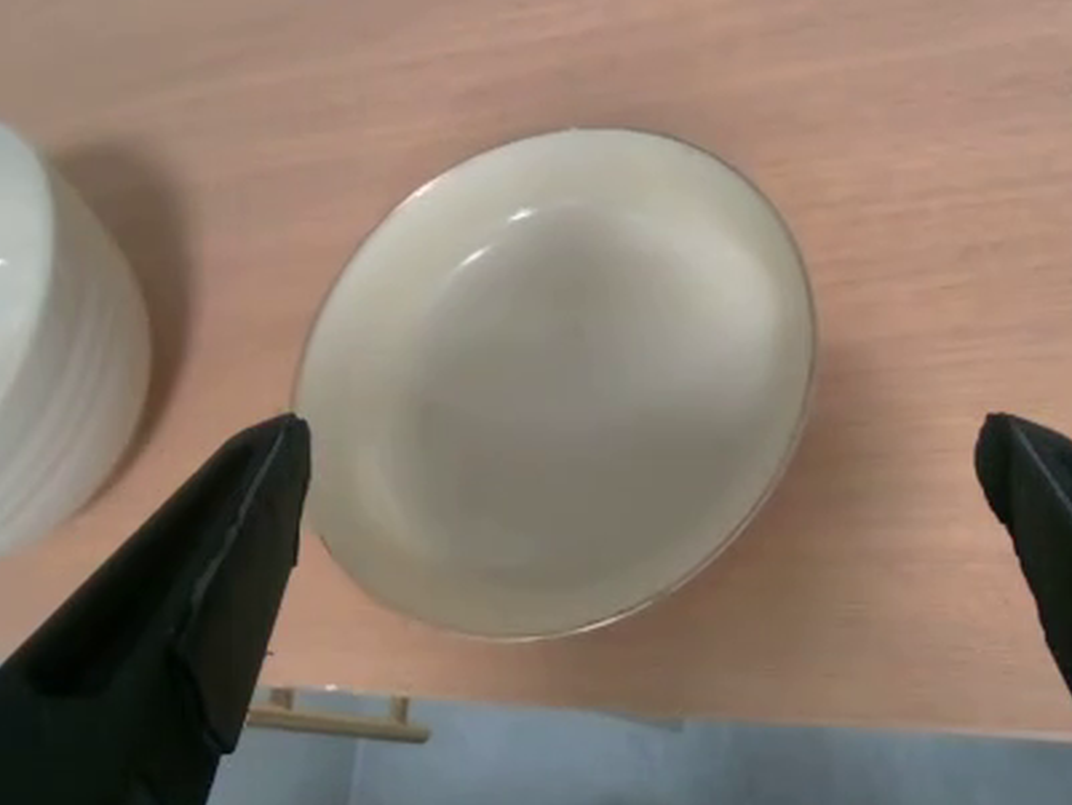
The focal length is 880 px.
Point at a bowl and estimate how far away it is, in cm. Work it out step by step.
Pixel: (554, 375)
Edges: (356, 581), (751, 185)
Apparent span = sqrt((751 - 356)^2 + (581 - 185)^2) = 559 px
Physical span: about 15.5 cm
Depth = focal length * physical span / apparent span = 880 * 15.5 / 559 = 24.4 cm
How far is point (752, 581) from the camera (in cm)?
22.9
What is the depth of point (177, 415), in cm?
31.2
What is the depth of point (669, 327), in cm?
26.5
